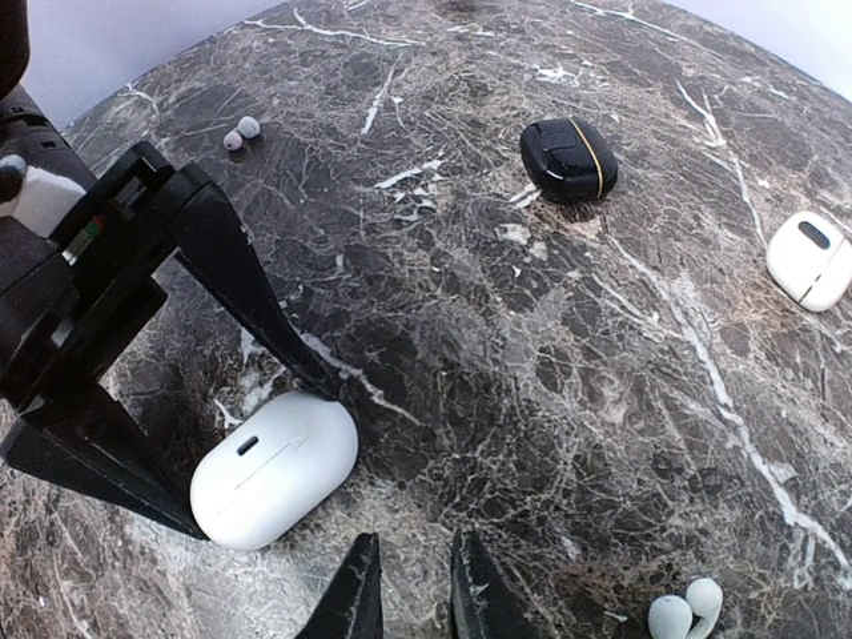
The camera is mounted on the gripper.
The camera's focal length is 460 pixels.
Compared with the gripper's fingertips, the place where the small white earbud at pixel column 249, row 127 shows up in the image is higher.
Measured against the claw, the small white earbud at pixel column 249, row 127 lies left.
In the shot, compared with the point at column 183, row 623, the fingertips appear higher.
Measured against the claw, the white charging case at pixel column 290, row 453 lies left.
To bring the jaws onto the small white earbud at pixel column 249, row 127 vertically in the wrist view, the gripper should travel 86 millimeters up.
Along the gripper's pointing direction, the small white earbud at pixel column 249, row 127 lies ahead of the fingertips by 244 millimeters.
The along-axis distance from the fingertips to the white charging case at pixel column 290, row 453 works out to 46 millimeters.
